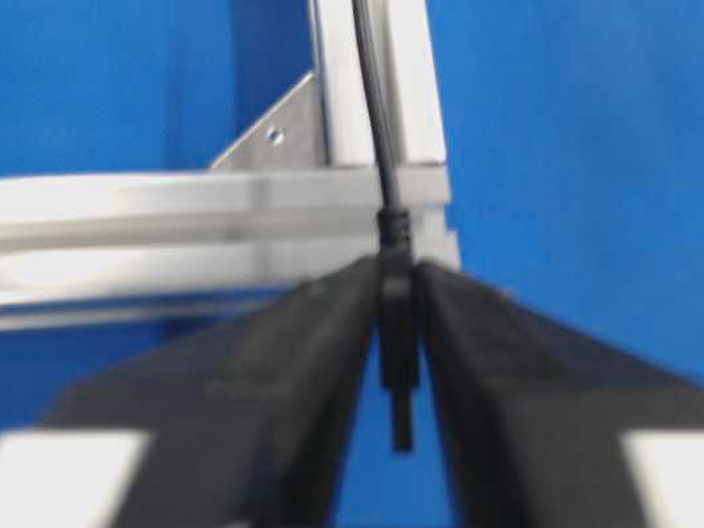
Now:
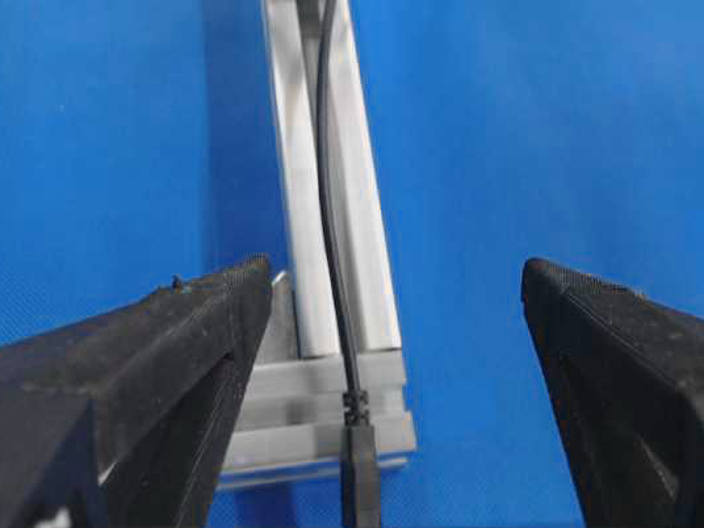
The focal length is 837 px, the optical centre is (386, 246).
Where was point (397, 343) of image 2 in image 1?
[441, 157]
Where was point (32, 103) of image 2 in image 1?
out of view
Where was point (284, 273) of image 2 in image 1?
[312, 74]
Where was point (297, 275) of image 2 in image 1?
[327, 76]
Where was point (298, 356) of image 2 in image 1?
[327, 165]
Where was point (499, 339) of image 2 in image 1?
[548, 176]
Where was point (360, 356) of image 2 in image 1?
[399, 170]
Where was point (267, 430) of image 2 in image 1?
[290, 241]
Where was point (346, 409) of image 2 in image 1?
[381, 224]
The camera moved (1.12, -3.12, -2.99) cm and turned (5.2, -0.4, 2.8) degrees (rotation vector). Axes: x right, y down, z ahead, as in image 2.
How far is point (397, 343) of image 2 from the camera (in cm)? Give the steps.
Match in image 1: (441, 157)
Lens distortion: small
Without the rotation = (441, 157) rotated by (-5.2, 0.4, -2.8) degrees = (444, 231)
Parallax in y = 231 − 343 = -112 px
Pixels from centre = 231 − 246 = -15 px
Depth = (focal length × move down − pixels from centre × move ahead) ÷ parallax = (837 × (-3.12) − (-15) × (-2.99)) ÷ (-112) = (-2611.44 − 44.85) ÷ (-112) = -2656.29 ÷ (-112) = 23.7 cm
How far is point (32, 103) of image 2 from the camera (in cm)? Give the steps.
Match in image 1: out of view, so can't triangulate
Estimated depth ≈ 29.0 cm
